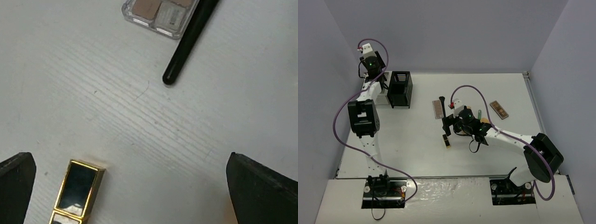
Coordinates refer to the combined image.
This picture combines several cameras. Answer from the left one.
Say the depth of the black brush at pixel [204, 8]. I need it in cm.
24.8

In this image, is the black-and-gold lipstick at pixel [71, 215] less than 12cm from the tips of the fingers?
yes

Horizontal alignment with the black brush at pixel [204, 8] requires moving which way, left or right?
right

